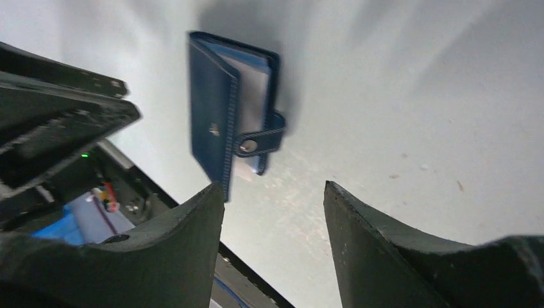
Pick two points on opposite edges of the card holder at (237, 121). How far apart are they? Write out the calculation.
Physical size ≈ 7.0 cm
Opposite edges: (191, 116), (280, 114)
Size in the image = √((280 − 191)² + (116 − 114)²) = 89 px
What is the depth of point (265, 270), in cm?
31.7
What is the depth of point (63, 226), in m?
0.564
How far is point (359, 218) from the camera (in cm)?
9.3
